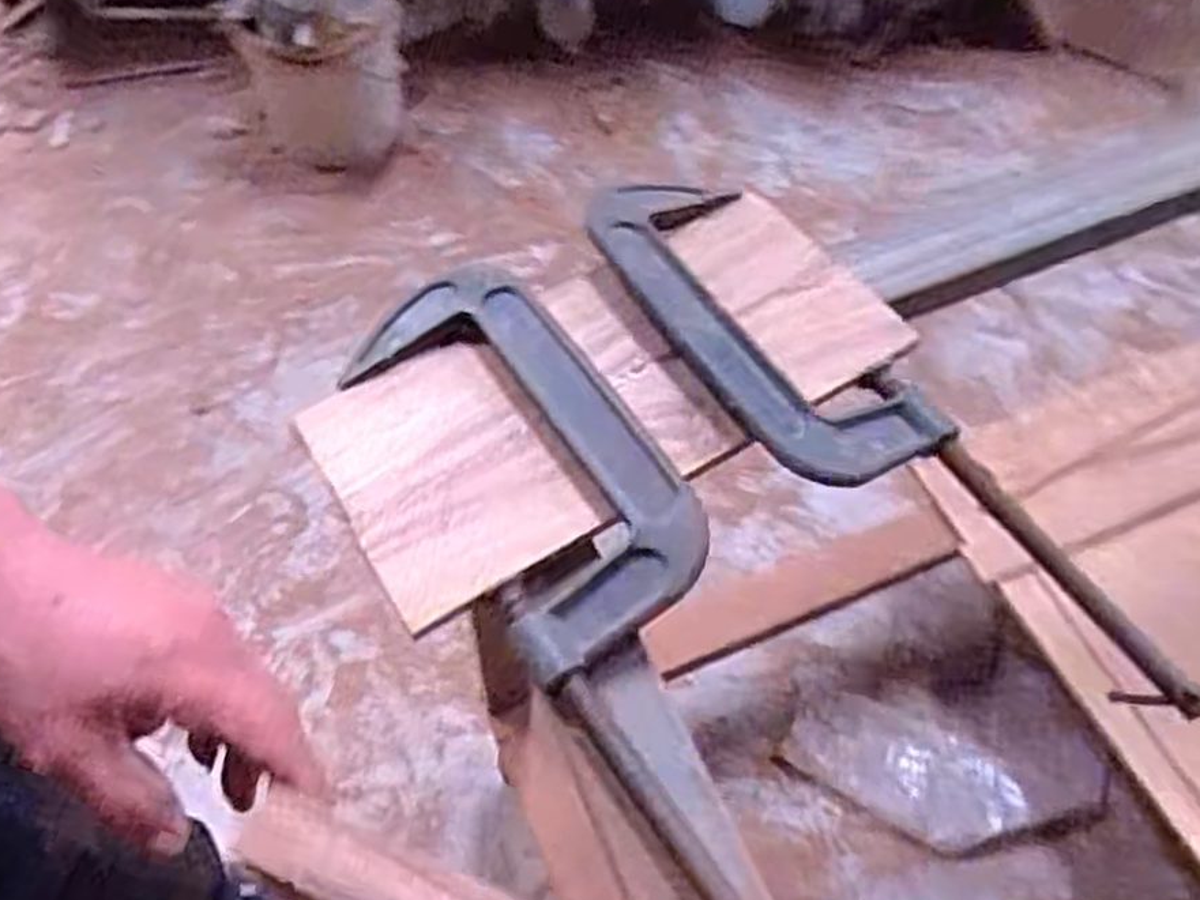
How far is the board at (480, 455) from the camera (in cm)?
58.5
